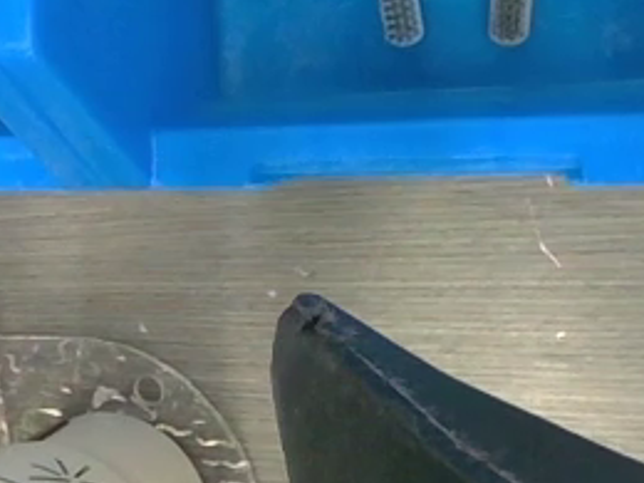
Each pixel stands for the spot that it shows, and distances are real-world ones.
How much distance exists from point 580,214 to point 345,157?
7.7cm

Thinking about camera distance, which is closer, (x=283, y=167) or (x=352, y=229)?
(x=283, y=167)

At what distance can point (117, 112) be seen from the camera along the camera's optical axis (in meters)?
0.257

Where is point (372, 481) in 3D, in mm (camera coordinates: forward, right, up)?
(113, 4, -24)

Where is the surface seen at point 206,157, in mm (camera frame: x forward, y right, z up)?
(273, -29, 21)

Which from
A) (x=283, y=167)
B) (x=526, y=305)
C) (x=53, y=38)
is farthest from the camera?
(x=526, y=305)

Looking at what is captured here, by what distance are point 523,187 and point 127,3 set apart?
11.9cm

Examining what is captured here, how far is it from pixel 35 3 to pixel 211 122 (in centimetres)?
7.8

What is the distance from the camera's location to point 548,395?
0.320 metres

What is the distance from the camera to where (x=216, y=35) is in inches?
12.61

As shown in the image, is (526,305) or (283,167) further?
(526,305)

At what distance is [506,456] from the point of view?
95mm

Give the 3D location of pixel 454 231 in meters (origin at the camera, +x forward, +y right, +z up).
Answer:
(0.318, 0.034, 0.003)

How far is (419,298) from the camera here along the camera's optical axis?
324 millimetres

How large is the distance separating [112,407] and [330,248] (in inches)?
3.57

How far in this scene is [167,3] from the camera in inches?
11.27

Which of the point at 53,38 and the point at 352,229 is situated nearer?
the point at 53,38

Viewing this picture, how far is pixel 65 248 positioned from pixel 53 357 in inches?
1.48

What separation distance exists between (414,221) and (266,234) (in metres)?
0.043

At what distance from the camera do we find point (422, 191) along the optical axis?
31.8 centimetres

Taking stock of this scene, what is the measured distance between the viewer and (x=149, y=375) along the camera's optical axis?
0.347 metres

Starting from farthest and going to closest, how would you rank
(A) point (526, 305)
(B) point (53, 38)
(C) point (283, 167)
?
(A) point (526, 305)
(C) point (283, 167)
(B) point (53, 38)

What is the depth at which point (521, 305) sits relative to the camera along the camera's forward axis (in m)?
0.317
